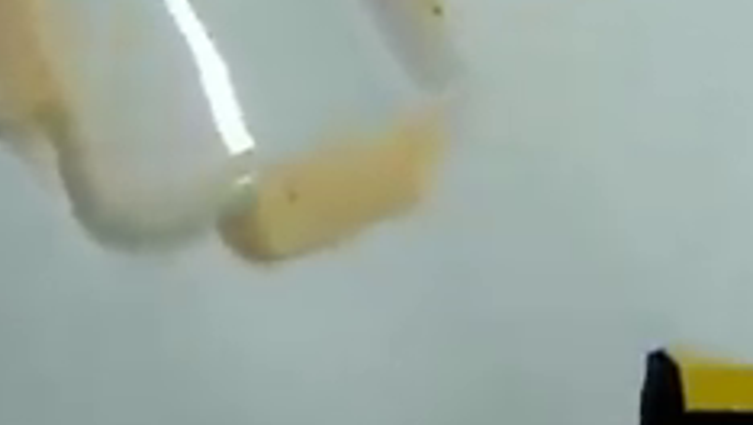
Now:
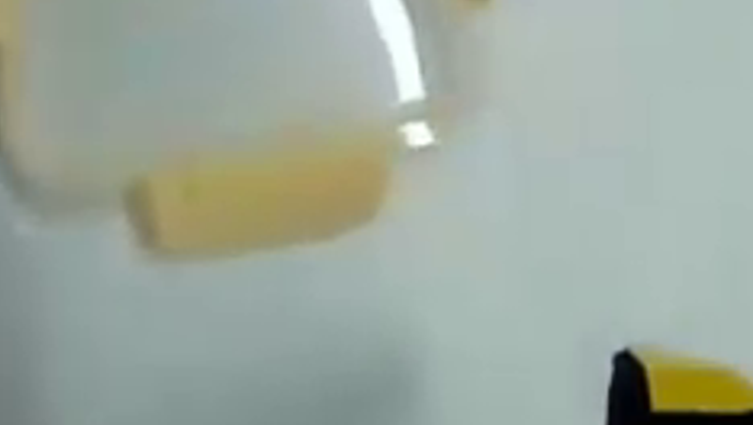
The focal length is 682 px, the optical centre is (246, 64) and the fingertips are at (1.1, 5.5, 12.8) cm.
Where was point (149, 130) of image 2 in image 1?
[223, 158]
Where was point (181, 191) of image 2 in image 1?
[285, 195]
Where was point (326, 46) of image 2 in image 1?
[341, 68]
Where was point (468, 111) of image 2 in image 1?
[462, 105]
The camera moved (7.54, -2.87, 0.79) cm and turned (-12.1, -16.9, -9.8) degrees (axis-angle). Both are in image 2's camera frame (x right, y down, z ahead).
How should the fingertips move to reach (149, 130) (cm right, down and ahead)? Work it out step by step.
Match in image 1: (223, 158)
Lens distortion: small
With the camera's turn undone = (223, 158) rotated by (12.1, 16.9, 9.8) degrees = (424, 26)
Parallax in x = 424 - 149 = 275 px
Pixels from centre = 424 - 246 = 178 px
Depth = (focal length · move right - pixels from centre · move ahead) / parallax = (682 · 7.54 - 178 · 0.79) / 275 = (5142.28 - 140.62) / 275 = 5001.66 / 275 = 18.2 cm
Right of the camera = (x - centre x) · depth / focal length = (149 - 246) · 18.2 / 682 = -2.6 cm
Down from the camera = (y - centre y) · depth / focal length = (130 - 64) · 18.2 / 682 = 1.8 cm
Offset = (right, down, depth) - fingertips = (-2.6, 1.8, 18.2) - (1.1, 5.5, 12.8) = (-3.7, -3.7, 5.4) cm
If I closed now, would that point be between the fingertips? no
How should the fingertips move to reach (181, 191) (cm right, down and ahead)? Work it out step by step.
Match in image 1: (285, 195)
Lens distortion: small
With the camera's turn undone = (285, 195) rotated by (12.1, 16.9, 9.8) degrees = (481, 75)
Parallax in x = 481 - 181 = 300 px
Pixels from centre = 481 - 246 = 235 px
Depth = (focal length · move right - pixels from centre · move ahead) / parallax = (682 · 7.54 - 235 · 0.79) / 300 = (5142.28 - 185.65) / 300 = 4956.63 / 300 = 16.5 cm
Right of the camera = (x - centre x) · depth / focal length = (181 - 246) · 16.5 / 682 = -1.6 cm
Down from the camera = (y - centre y) · depth / focal length = (191 - 64) · 16.5 / 682 = 3.1 cm
Offset = (right, down, depth) - fingertips = (-1.6, 3.1, 16.5) - (1.1, 5.5, 12.8) = (-2.7, -2.4, 3.7) cm
If I closed now, would that point be between the fingertips? no
